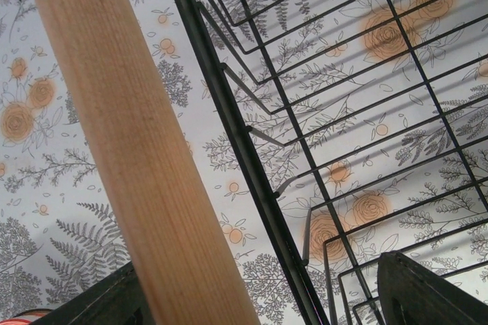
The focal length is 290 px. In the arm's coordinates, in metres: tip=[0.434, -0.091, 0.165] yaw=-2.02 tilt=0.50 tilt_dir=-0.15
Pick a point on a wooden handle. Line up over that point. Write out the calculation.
Wooden handle: at (185, 267)
Where the gripper would land: (269, 267)
Gap right in the image ≈ -0.011 m
Gap up in the image ≈ 0.011 m
Image right, in the arm's axes = (cos(yaw), sin(yaw)) = (cos(-2.02), sin(-2.02)) = (-0.434, -0.901)
Image up, in the arm's axes = (-sin(yaw), cos(yaw)) = (0.901, -0.434)
Move = gap right × image right + gap up × image up = -0.011 × (-0.434, -0.901) + 0.011 × (0.901, -0.434) = (0.015, 0.005) m
Target = tip + move = (0.434, -0.091) + (0.015, 0.005) = (0.449, -0.086) m
Distance to move = √(0.015² + 0.005²) = 0.016 m
Already lined up (within 0.02 m)? 0.016 < 0.02, so yes
